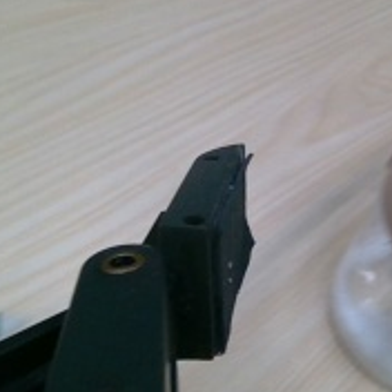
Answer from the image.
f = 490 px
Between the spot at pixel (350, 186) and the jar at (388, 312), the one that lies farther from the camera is the spot at pixel (350, 186).
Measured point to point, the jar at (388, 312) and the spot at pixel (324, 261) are 3.9 centimetres apart.
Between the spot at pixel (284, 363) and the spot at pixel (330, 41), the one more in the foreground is the spot at pixel (284, 363).
